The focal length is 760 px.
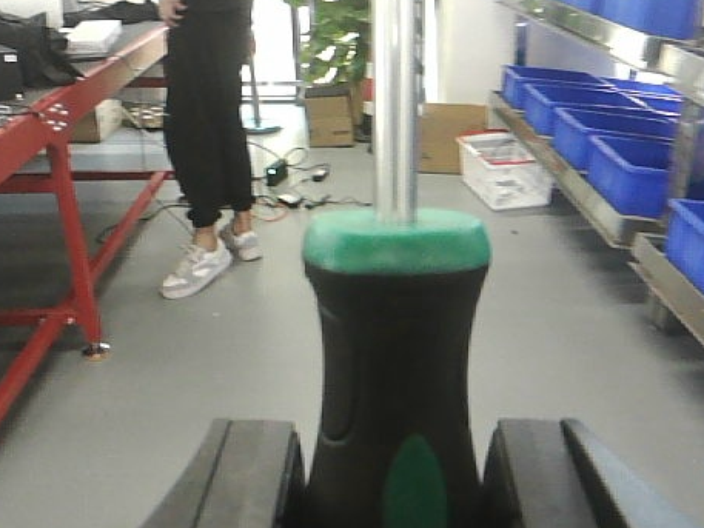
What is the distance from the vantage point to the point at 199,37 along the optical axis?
248.4 centimetres

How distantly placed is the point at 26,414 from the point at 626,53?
190.3 cm

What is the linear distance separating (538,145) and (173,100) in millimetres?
1446

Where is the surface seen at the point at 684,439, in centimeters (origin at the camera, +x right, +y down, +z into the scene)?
(83.9, 44.4, 188.6)

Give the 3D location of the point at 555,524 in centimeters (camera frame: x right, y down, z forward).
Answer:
(2.3, 3.0, 8.5)

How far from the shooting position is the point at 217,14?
8.093ft

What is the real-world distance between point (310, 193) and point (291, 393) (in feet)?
5.30

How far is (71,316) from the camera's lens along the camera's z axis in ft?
7.46

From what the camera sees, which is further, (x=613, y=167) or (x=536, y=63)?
(x=536, y=63)

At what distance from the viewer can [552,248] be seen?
2.96 m

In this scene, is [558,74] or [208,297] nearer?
[208,297]

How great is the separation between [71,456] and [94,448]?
5.4 cm

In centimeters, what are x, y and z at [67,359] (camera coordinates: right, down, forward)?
(-83.6, 28.3, 231.2)

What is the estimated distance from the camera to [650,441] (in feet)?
6.18

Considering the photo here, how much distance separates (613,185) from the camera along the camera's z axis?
7.792 feet

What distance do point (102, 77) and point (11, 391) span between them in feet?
3.26

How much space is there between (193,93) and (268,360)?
0.94 m

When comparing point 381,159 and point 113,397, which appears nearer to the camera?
point 381,159

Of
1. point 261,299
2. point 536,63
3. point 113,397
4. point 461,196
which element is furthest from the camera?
point 536,63

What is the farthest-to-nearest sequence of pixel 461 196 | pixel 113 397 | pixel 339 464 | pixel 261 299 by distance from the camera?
pixel 461 196 > pixel 261 299 > pixel 113 397 > pixel 339 464

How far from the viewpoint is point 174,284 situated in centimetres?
267.2

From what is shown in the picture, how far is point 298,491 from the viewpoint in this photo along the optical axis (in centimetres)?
9.8

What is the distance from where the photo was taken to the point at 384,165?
0.371 ft
